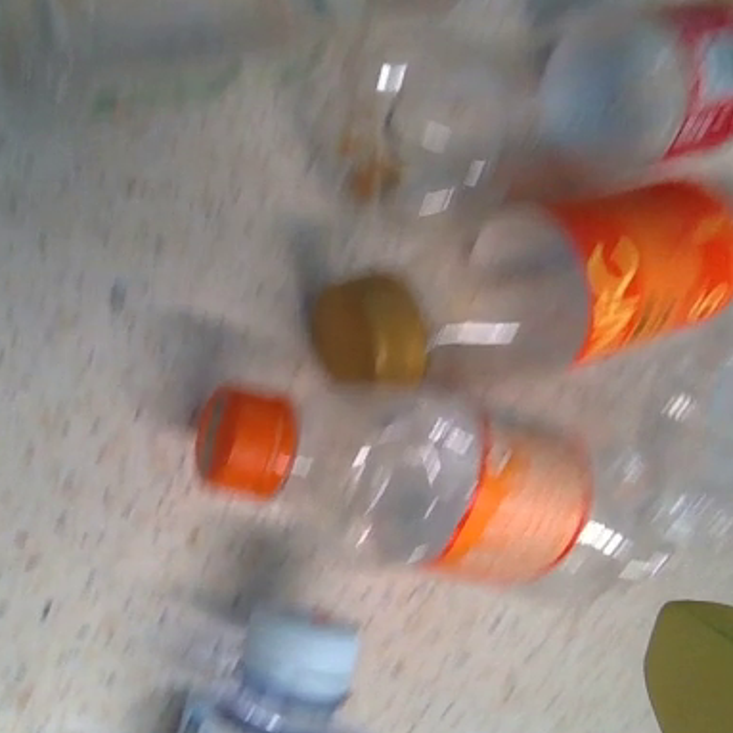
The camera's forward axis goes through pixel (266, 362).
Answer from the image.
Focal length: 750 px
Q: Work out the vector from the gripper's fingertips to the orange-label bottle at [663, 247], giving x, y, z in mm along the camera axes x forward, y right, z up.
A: (150, 129, 72)
